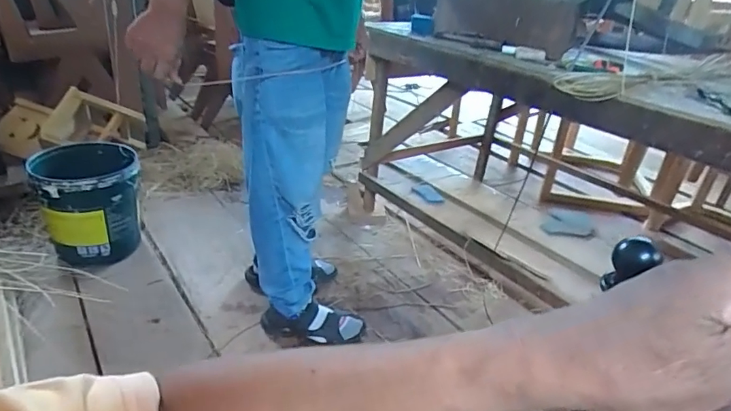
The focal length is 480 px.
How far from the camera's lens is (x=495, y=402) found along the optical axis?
224 mm

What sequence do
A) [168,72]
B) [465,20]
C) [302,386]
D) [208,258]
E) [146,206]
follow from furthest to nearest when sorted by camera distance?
[146,206], [208,258], [465,20], [168,72], [302,386]

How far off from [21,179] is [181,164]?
71.1cm

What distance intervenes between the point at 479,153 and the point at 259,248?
150.0cm

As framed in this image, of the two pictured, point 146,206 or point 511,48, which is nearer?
point 511,48

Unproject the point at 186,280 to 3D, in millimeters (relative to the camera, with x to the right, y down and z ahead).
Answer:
(-576, 243, 1545)

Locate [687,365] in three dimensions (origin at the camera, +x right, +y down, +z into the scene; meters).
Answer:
(0.125, 0.062, 0.186)

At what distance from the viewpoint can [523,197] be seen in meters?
2.238

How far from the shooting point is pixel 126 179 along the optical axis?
149.8 centimetres

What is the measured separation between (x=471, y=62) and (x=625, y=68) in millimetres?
382

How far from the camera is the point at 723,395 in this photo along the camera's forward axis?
186 mm

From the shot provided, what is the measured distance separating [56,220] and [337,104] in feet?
3.007

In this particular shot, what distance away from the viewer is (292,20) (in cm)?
113.4

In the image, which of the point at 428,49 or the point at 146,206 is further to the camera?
the point at 146,206

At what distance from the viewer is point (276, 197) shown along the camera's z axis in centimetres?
111.8

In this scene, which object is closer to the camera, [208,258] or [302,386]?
[302,386]

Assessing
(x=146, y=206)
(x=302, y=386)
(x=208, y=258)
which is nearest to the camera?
(x=302, y=386)

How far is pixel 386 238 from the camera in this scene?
1.847 metres

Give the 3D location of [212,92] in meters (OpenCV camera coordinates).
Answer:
(-0.862, -0.639, 2.709)

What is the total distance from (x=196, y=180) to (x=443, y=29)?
1191mm

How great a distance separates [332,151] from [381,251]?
1.849 ft

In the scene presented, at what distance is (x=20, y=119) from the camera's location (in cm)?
218.2

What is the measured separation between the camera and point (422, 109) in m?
1.565
